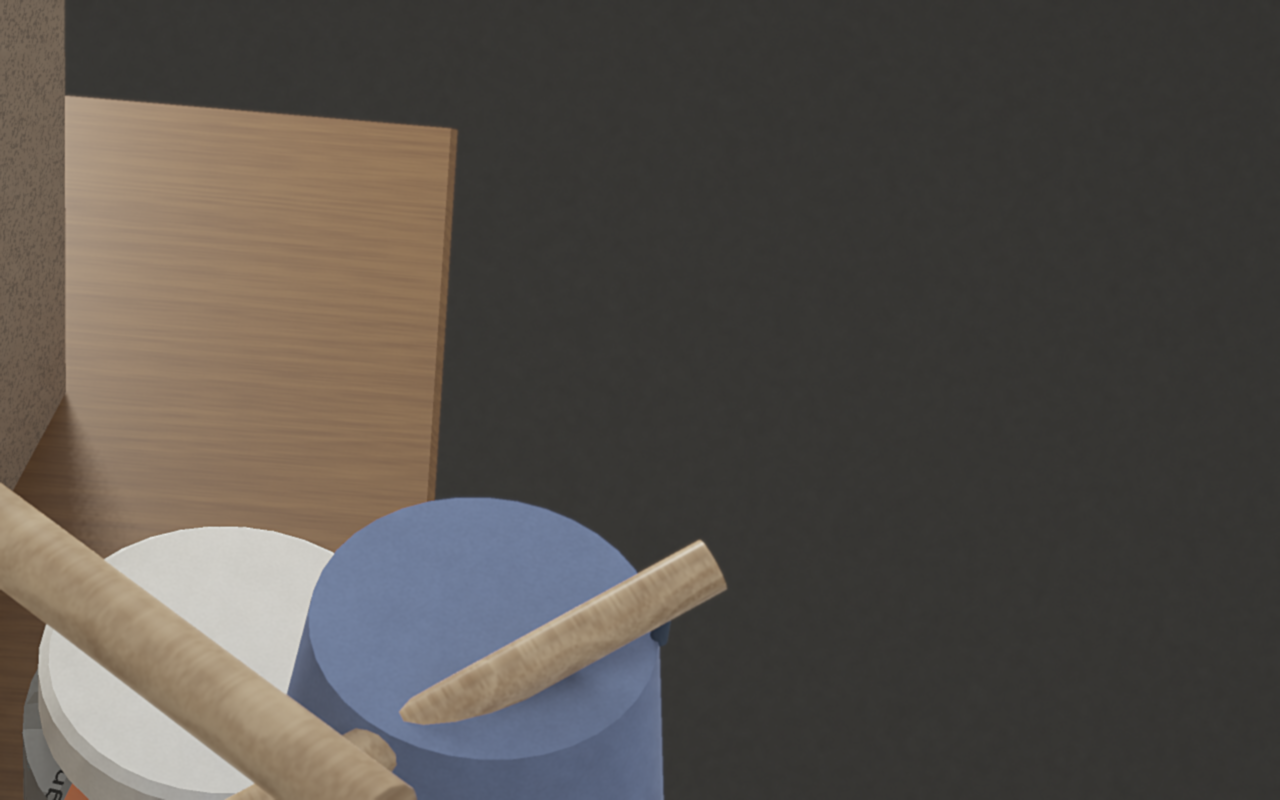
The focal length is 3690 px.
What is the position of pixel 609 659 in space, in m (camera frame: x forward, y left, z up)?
(0.590, 0.005, -0.041)

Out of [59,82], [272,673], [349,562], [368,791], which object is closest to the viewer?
[368,791]

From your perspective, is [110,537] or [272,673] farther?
[110,537]

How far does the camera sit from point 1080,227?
7.303 ft

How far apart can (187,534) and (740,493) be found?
4.256ft

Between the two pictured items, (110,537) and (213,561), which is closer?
(213,561)

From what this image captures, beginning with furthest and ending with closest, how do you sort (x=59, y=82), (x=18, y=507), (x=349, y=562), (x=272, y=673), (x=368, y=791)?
(x=59, y=82) > (x=272, y=673) > (x=349, y=562) > (x=18, y=507) > (x=368, y=791)

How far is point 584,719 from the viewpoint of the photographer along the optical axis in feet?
1.903

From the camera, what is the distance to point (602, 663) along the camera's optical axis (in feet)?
1.932

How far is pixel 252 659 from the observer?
72.5 centimetres

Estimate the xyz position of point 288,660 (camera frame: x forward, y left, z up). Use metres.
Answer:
(0.725, 0.069, -0.051)

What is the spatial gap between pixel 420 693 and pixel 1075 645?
56.26 inches

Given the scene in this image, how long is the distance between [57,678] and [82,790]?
0.073 feet

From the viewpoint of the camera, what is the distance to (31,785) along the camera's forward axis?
0.728m

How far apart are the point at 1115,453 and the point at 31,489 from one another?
1.239 meters

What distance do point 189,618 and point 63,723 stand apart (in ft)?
0.117

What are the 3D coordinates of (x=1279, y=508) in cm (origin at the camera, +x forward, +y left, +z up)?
(207.2, -35.9, -6.1)

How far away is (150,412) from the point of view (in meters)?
0.949

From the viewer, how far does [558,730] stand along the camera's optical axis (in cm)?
57.8

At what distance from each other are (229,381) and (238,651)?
24.2cm

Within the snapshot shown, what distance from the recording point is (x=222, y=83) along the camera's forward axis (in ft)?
7.338

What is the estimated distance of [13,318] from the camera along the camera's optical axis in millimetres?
886

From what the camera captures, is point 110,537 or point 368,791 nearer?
point 368,791
